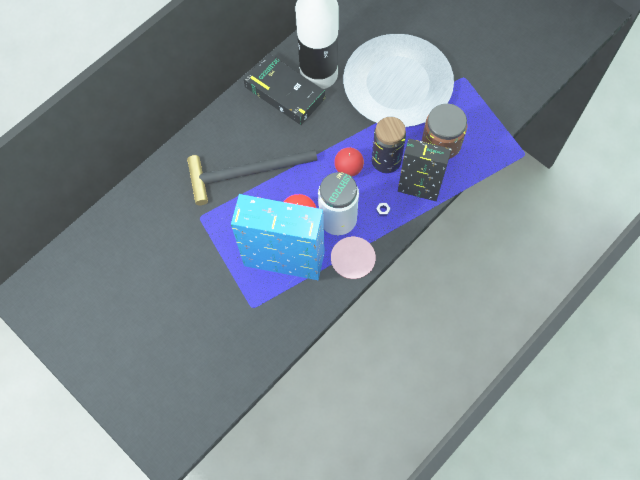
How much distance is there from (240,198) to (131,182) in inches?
15.03

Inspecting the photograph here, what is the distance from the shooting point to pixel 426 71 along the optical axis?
176.2 centimetres

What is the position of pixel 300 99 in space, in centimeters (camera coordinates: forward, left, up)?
(170.3, 4.4, 31.5)

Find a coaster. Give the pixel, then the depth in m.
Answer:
[353, 257], 1.591 m

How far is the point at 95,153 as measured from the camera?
1.785m

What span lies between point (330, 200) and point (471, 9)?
68.7cm

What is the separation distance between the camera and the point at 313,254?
4.729 feet

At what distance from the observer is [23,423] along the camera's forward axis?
88.84 inches

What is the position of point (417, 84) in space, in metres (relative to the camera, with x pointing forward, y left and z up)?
(1.749, -0.224, 0.358)

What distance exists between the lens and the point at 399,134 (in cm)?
154.5

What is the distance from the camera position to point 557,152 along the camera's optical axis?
244.3 cm

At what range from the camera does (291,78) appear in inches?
67.90

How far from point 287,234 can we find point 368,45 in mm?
624

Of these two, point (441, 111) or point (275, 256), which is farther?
point (441, 111)

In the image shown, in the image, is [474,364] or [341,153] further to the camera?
[474,364]

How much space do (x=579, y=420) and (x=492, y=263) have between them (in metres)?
0.537

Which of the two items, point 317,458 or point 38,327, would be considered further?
point 317,458

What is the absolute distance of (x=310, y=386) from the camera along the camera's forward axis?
228.4cm
